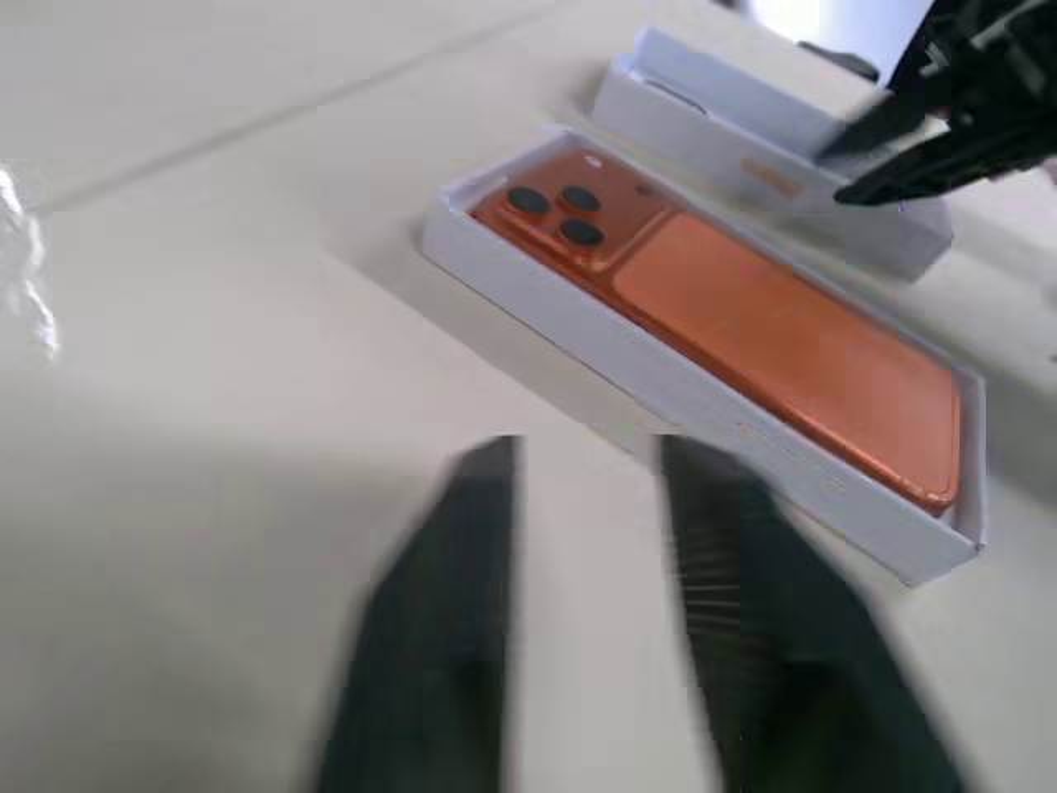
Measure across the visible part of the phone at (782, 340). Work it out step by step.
Actual size ≈ 15.6 cm
Opposite edges: (526, 174), (958, 454)
Apparent size = √((958 − 526)² + (454 − 174)²) = 515 px
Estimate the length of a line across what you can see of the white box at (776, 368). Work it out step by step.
Actual size ≈ 17.5 cm
Opposite edges: (481, 172), (985, 508)
Apparent size = √((985 − 481)² + (508 − 172)²) = 606 px
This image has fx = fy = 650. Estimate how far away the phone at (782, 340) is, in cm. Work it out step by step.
Depth = focal length × actual size ÷ apparent size = 650 × 15.6 ÷ 515 = 19.7 cm
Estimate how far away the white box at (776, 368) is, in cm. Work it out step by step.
Depth = focal length × actual size ÷ apparent size = 650 × 17.5 ÷ 606 = 18.8 cm
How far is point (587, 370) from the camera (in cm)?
19.4
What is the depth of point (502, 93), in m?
0.30
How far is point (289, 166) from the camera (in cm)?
21.2
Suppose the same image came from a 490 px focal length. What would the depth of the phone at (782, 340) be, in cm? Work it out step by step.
Depth = focal length × actual size ÷ apparent size = 490 × 15.6 ÷ 515 = 14.8 cm
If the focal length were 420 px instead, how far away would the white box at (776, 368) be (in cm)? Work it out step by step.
Depth = focal length × actual size ÷ apparent size = 420 × 17.5 ÷ 606 = 12.1 cm
